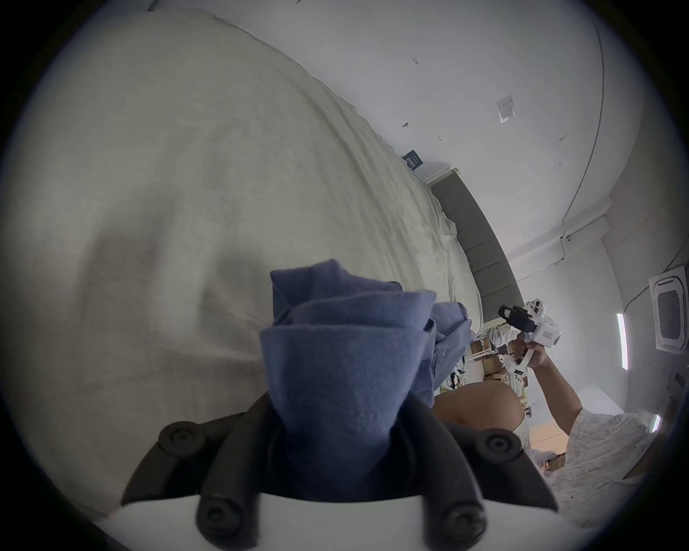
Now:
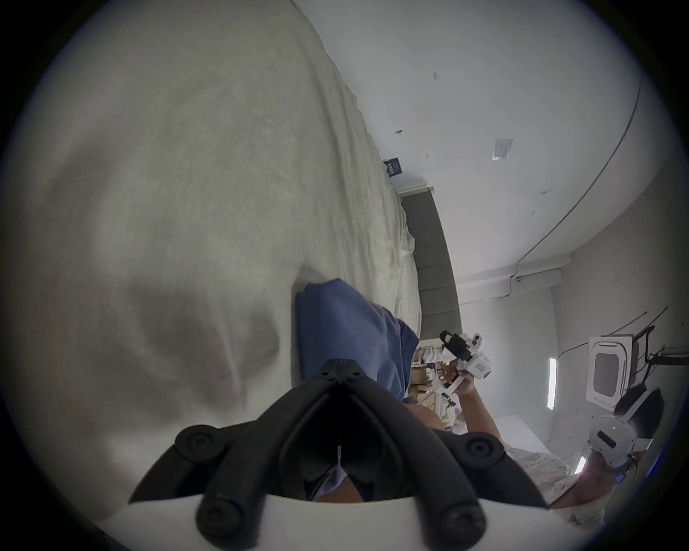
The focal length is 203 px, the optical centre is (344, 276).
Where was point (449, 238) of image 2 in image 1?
[489, 215]
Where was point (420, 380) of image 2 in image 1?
[494, 368]
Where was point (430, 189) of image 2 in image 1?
[454, 171]
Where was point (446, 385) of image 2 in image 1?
[517, 362]
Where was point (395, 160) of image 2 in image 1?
[412, 153]
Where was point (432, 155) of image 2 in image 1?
[444, 137]
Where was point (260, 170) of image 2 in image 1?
[292, 179]
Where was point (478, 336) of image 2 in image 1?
[539, 302]
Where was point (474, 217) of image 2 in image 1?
[506, 186]
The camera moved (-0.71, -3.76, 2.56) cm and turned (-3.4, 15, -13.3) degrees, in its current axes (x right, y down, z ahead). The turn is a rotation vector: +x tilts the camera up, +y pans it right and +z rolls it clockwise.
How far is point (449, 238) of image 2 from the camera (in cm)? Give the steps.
In image 1: (489, 215)
Lens distortion: too large to triangulate
Estimated depth ≈ 259.3 cm
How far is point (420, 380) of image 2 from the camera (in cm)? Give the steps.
In image 1: (494, 368)
Lens distortion: too large to triangulate
Estimated depth ≈ 447.7 cm
